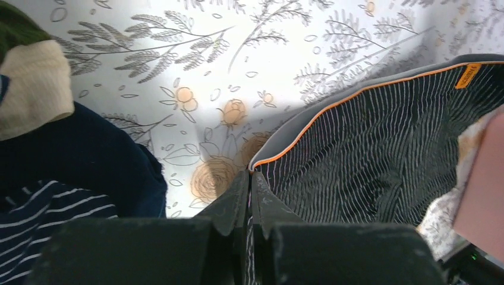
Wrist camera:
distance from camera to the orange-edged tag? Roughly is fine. Around 24 cm.
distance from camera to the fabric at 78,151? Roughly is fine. Around 12 cm.
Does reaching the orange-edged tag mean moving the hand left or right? Right for the orange-edged tag.
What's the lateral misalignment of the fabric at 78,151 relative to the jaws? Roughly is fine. Estimate: 8 cm left.
